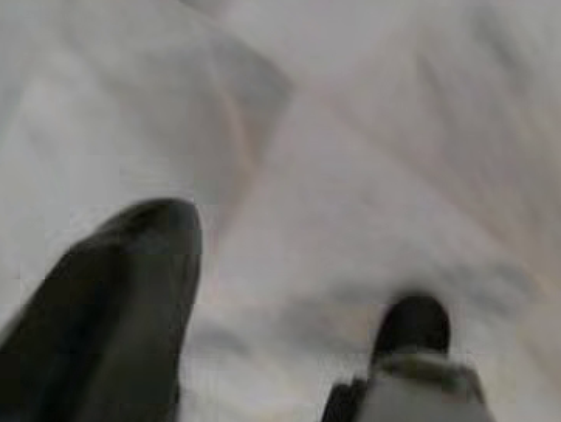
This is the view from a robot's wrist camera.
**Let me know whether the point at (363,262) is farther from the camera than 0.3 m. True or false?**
true

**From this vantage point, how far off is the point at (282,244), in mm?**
I'd estimate 674 mm.

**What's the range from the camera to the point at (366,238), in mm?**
Looks like 653 mm.

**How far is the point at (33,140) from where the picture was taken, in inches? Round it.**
That's 31 in.

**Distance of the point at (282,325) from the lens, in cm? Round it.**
Estimated at 67 cm.

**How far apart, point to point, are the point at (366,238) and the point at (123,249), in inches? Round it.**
Approximately 23 in.

